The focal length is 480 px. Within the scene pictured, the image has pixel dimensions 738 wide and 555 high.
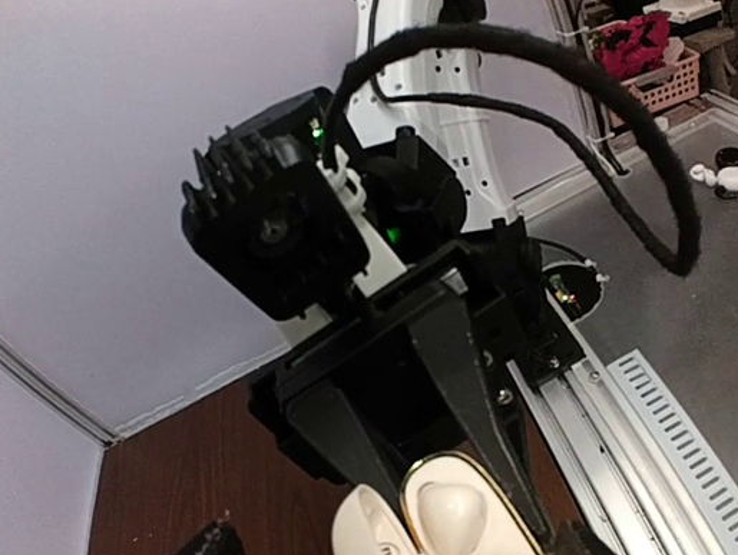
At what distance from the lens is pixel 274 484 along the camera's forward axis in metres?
0.542

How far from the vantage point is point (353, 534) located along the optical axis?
9.3cm

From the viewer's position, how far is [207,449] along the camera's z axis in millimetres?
645

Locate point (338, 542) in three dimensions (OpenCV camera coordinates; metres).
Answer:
(-0.007, 0.057, 0.093)

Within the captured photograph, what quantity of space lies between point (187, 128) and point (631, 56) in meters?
0.693

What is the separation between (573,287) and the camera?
533mm

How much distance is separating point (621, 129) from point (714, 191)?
227mm

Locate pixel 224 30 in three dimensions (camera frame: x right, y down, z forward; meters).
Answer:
(-0.173, -0.293, 0.507)

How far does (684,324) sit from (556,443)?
18.6 centimetres

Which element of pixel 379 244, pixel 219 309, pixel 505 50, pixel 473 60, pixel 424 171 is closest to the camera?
pixel 505 50

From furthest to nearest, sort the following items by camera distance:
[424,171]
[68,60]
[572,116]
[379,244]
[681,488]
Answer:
[572,116], [68,60], [681,488], [424,171], [379,244]

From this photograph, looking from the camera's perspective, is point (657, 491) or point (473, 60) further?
point (473, 60)

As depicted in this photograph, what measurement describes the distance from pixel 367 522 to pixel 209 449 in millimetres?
624

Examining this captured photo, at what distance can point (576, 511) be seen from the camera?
1.166 feet

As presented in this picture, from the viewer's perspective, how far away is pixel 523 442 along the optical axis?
14.9 centimetres

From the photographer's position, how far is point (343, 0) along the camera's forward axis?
0.510 metres

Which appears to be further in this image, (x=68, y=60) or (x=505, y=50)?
(x=68, y=60)

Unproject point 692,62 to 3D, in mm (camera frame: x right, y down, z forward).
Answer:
(546, -376, 641)

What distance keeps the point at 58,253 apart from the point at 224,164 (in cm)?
66.5

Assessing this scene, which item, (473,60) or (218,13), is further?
(218,13)

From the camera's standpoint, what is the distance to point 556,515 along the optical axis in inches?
14.22

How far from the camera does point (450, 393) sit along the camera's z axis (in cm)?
13.1

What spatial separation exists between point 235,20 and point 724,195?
0.645 m
